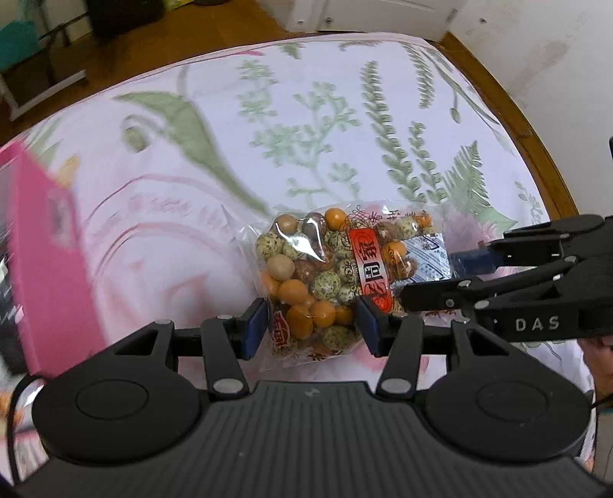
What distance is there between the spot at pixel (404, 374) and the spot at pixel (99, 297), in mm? roughly 245 mm
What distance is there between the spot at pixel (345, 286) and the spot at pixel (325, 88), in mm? roughly 259 mm
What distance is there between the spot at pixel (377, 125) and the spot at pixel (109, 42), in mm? roughly 1344 mm
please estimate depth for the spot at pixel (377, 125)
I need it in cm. The depth is 30.6 cm.
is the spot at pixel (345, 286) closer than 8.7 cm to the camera nope
